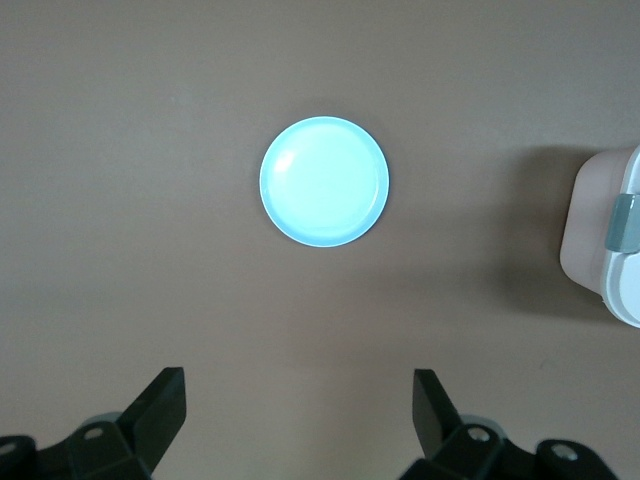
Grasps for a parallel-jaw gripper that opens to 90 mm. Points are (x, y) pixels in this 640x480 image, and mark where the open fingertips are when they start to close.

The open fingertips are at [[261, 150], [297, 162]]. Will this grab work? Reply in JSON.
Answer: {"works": true}

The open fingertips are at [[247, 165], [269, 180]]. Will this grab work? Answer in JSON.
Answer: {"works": false, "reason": "finger_hits_object"}

